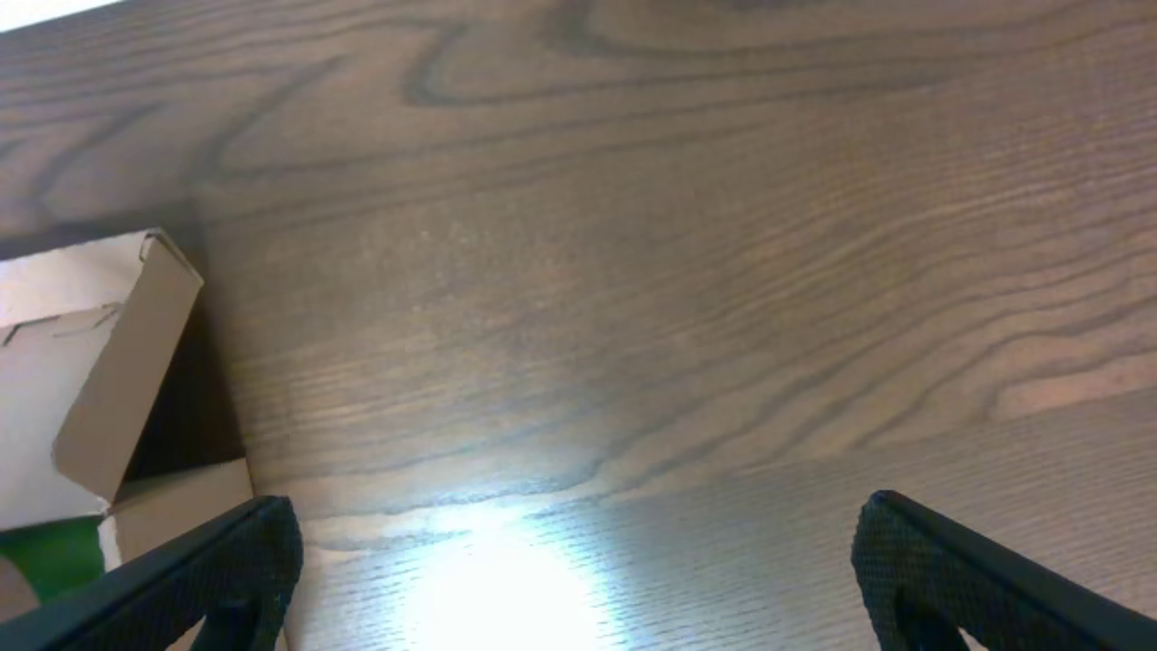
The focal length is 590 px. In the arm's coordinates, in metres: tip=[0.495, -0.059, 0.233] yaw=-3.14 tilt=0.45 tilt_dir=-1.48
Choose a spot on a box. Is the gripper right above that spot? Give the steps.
Box: pixel (98, 297)
Spot straight below the gripper: (592, 391)
Error right in the picture ≈ -0.285 m
Error up in the picture ≈ 0.051 m
Picture right, in the arm's axes = (cos(yaw), sin(yaw)) = (cos(-3.14), sin(-3.14)) = (-1.000, -0.002)
Picture up, in the arm's axes = (-sin(yaw), cos(yaw)) = (0.002, -1.000)
Move = error right × picture right + error up × picture up = -0.285 × (-1.000, -0.002) + 0.051 × (0.002, -1.000) = (0.285, -0.050) m
Goal = tip + move = (0.495, -0.059) + (0.285, -0.050) = (0.780, -0.109) m
Length of the move = √(0.285² + (-0.050)²) = 0.289 m
Lined up (within 0.02 m)? 0.289 ≥ 0.02, so no
